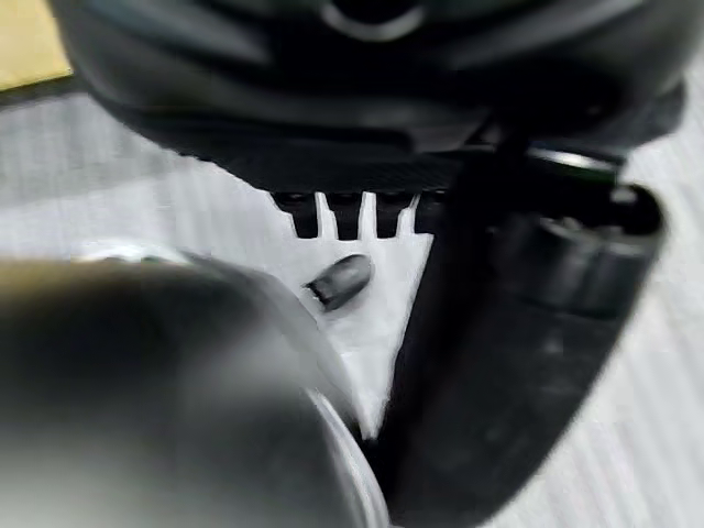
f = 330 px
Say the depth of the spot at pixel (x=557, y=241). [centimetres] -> Around 4.3 cm.
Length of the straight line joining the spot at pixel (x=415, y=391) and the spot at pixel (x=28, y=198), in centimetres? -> Around 85.6 cm.
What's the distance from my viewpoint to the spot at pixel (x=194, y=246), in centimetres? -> Around 61.9 cm.
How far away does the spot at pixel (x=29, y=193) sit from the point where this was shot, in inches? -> Around 24.0 in.
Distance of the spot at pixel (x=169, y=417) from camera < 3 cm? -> No.
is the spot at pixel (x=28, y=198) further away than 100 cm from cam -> No.
